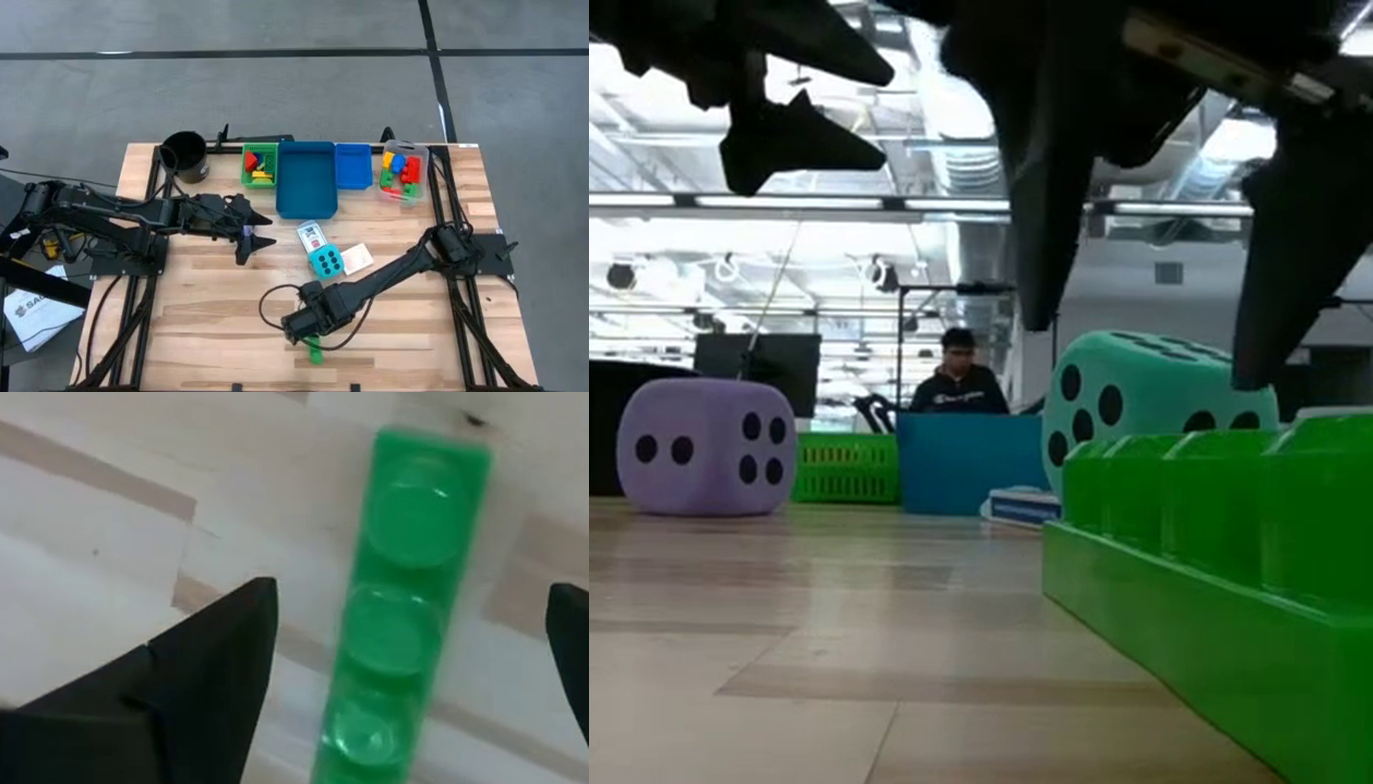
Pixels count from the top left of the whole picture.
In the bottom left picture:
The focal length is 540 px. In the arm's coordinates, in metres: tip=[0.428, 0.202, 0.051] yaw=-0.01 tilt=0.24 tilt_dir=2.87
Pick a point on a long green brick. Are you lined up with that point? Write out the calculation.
Long green brick: at (404, 644)
Going straight down, the gripper lands at: (428, 558)
Offset right in the picture ~ -0.005 m
Offset up in the picture ~ -0.024 m
Picture right, in the arm's axes = (cos(yaw), sin(yaw)) = (cos(-0.01), sin(-0.01)) = (1.000, -0.010)
Picture up, in the arm's axes = (-sin(yaw), cos(yaw)) = (0.010, 1.000)
Move = offset right * picture right + offset up * picture up = -0.005 * (1.000, -0.010) + (-0.024) * (0.010, 1.000) = (-0.005, -0.024) m
Target = tip + move = (0.428, 0.202) + (-0.005, -0.024) = (0.423, 0.178) m
Length of the move = sqrt((-0.005)**2 + (-0.024)**2) = 0.025 m
Lined up (within 0.02 m)? 0.025 >= 0.02, so no
